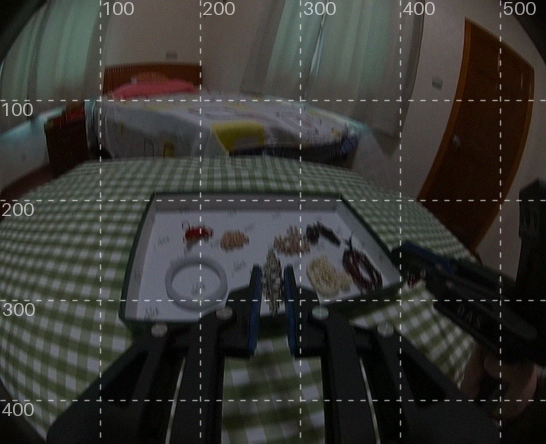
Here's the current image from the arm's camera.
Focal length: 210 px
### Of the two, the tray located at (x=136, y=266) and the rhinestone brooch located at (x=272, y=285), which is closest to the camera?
the rhinestone brooch

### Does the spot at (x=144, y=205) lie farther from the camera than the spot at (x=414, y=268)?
yep

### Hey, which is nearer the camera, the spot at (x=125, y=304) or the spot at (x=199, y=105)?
the spot at (x=125, y=304)

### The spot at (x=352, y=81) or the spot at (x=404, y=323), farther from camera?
the spot at (x=352, y=81)

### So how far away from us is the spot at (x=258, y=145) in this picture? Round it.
69 cm

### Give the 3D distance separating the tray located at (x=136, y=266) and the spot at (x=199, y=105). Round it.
93 cm

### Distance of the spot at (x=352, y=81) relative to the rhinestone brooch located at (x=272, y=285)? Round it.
179 cm

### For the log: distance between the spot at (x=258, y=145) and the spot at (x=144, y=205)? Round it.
48 cm

